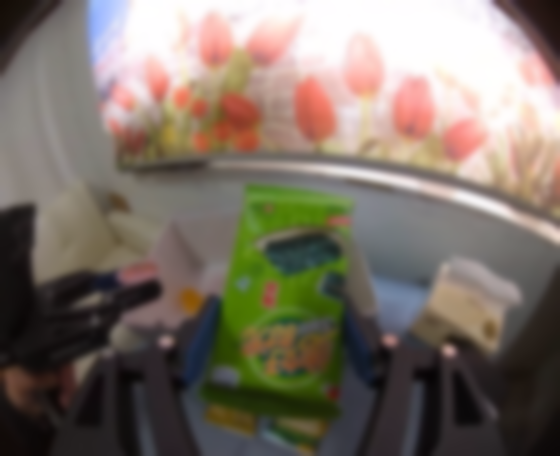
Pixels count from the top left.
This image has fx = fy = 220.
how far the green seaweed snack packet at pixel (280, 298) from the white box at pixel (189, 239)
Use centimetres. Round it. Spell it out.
thirty-one centimetres

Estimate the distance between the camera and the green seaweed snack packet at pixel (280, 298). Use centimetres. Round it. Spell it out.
eleven centimetres

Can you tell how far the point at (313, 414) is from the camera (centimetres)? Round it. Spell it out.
eight centimetres

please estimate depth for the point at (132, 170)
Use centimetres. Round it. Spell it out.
fifty-six centimetres

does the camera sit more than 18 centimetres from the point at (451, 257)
yep

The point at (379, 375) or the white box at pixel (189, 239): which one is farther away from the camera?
the white box at pixel (189, 239)

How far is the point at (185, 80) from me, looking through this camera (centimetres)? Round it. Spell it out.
thirty-one centimetres

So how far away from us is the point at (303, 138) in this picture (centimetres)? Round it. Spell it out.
thirty centimetres

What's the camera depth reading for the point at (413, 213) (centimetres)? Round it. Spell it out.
thirty-three centimetres

